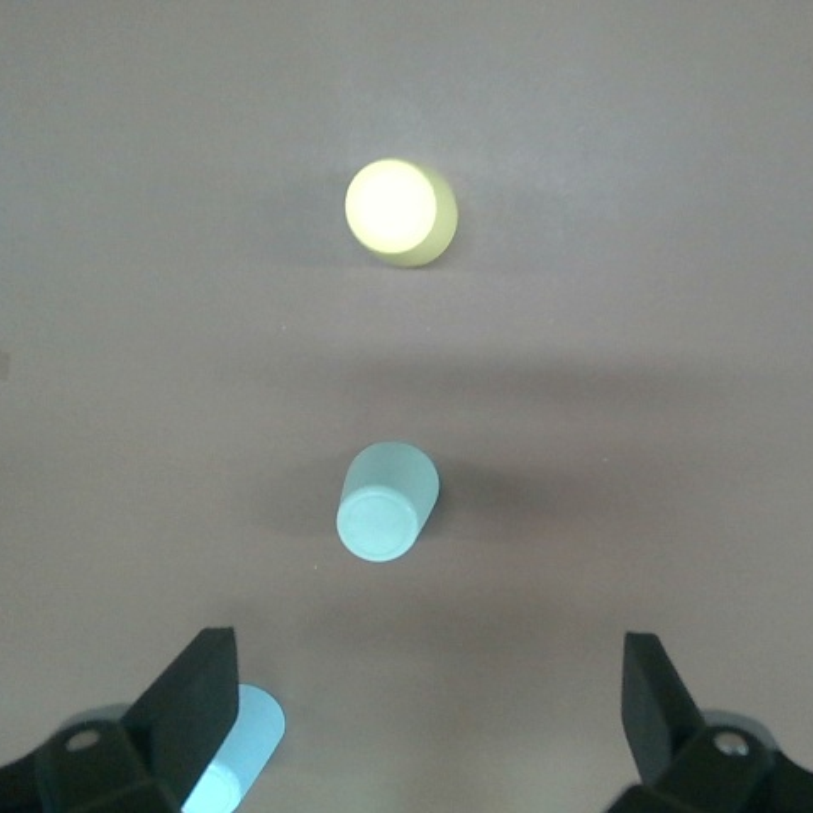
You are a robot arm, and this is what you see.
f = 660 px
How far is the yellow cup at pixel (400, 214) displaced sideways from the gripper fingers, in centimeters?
For the yellow cup at pixel (400, 214): 3.6 cm to the left.
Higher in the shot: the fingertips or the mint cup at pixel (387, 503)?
The mint cup at pixel (387, 503) is higher in the shot.
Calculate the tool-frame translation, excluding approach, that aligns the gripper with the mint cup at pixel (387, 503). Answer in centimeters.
Aligning the claw with the mint cup at pixel (387, 503) in the tool frame takes 5.0 cm to the left and 3.7 cm down.
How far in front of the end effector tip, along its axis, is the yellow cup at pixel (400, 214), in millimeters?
260 mm in the pointing direction.
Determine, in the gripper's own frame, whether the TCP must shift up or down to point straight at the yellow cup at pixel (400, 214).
To aim directly at the yellow cup at pixel (400, 214), the end effector must shift, in its own frame, up.
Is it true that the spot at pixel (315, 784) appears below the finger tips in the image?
Yes.
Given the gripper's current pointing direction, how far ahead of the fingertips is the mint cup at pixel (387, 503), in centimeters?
About 28.0 cm along the axis.
